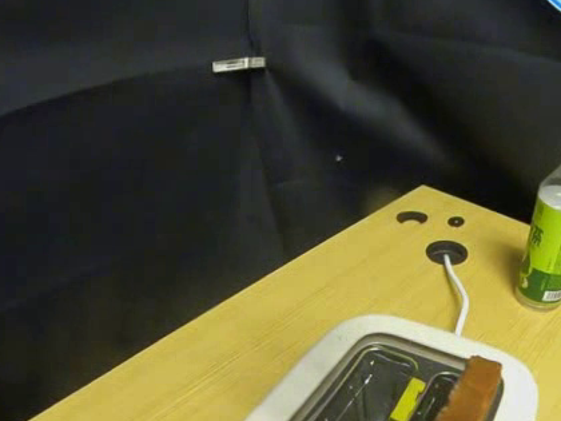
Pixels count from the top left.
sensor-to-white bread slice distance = can't see any white bread slice
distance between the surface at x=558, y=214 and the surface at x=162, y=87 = 634 millimetres
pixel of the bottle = x=556, y=225
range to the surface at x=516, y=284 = 469 millimetres
